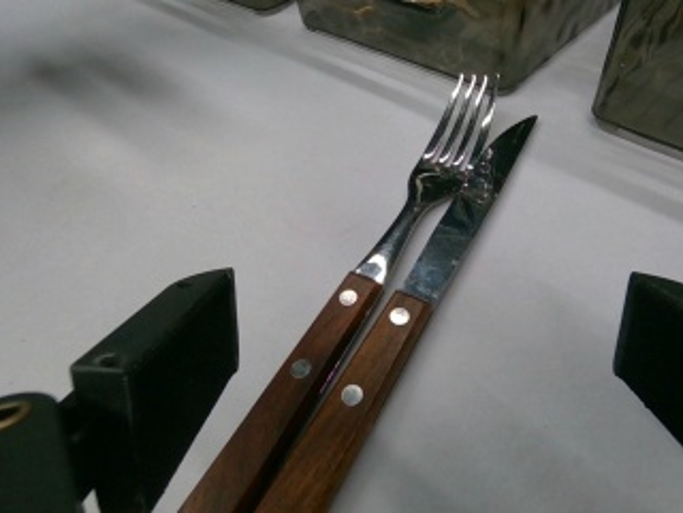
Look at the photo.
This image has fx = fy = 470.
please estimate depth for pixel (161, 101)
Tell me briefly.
Relative to the camera, pixel (161, 101) sits at a depth of 26.3 cm.
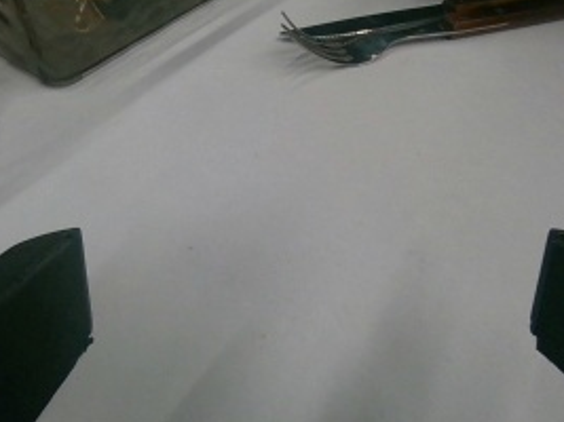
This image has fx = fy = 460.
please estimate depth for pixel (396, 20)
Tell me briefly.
Relative to the camera, pixel (396, 20) sits at a depth of 25.9 cm.
